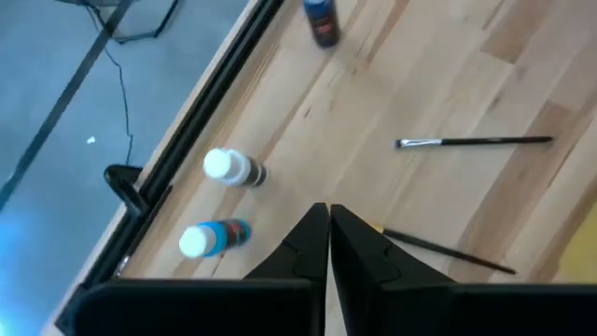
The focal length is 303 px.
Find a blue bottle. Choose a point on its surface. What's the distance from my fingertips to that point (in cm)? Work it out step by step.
Where the fingertips would meet: pixel (328, 223), depth ≈ 11.0 cm
Blue bottle: pixel (215, 237), depth ≈ 28.0 cm
Forward = object depth − fingertip depth = 28.0 − 11.0 = 17.0 cm
Right of the fingertips ≈ -9.0 cm
Down from the fingertips ≈ 4.3 cm
Straight-line distance = √(forward² + right² + down²) = √(17.0² + (-9.0)² + 4.3²) = 19.7 cm
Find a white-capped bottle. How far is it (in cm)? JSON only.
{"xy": [233, 168], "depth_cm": 27.6}
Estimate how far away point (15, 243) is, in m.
1.501
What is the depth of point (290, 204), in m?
0.352
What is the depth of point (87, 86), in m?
1.523
